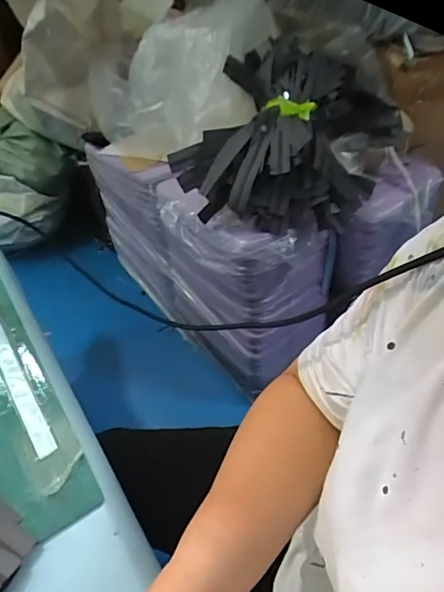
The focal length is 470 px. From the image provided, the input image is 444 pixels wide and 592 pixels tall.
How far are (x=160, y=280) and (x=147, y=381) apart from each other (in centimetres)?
29.1

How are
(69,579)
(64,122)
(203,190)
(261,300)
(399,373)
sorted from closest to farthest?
(399,373) < (69,579) < (203,190) < (261,300) < (64,122)

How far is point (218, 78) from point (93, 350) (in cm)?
82.9

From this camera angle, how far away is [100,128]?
1467 mm

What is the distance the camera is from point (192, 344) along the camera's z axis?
1374 millimetres

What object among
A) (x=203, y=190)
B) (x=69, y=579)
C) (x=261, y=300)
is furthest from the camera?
(x=261, y=300)

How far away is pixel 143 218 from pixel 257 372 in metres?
0.505

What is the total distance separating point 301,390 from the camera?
1.376 feet

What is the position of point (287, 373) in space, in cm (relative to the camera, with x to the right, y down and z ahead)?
(6.1, 7.3, 44.6)

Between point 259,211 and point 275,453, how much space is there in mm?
651

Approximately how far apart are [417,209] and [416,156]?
0.166 meters

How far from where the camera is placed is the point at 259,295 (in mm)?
1030

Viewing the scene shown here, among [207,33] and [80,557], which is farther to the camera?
[207,33]

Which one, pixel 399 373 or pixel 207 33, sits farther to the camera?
pixel 207 33

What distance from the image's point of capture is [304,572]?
0.419 meters

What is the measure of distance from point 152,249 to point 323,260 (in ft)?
1.555

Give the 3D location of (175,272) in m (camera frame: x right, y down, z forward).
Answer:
(-0.124, -0.063, 1.254)

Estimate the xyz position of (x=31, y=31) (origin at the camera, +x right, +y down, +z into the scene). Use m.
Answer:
(-0.496, -0.691, 1.234)

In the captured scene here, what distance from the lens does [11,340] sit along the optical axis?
21.08 inches

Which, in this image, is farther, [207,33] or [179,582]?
[207,33]

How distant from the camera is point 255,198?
940 millimetres

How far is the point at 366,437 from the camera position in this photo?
30.2cm

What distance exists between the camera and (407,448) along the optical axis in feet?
0.900
